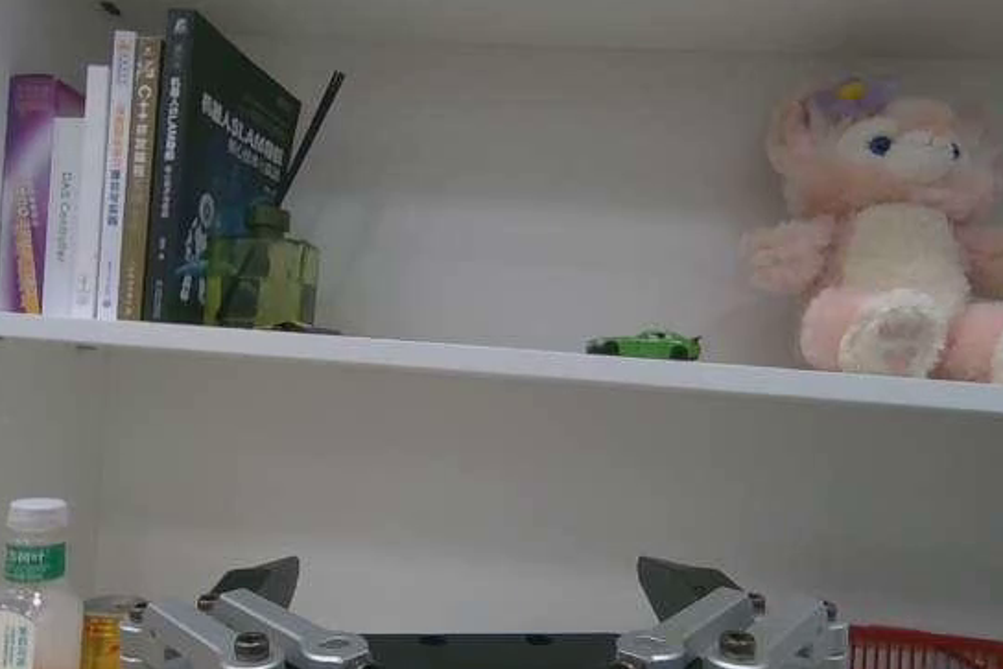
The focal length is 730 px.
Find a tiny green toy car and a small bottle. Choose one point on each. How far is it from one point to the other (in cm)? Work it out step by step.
Tiny green toy car: pixel (653, 343), depth: about 53.1 cm
Small bottle: pixel (30, 625), depth: about 51.8 cm
Difference across the image: about 49.5 cm
Depth difference = 53.1 - 51.8 = 1.3 cm
Straight-line distance = sqrt(difference across the image^2 + depth difference^2) = sqrt(49.5^2 + 1.3^2) = 49.5 cm
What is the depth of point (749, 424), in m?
0.715
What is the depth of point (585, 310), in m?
0.731
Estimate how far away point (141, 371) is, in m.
0.780
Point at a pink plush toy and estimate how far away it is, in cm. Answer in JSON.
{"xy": [891, 177], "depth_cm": 58.7}
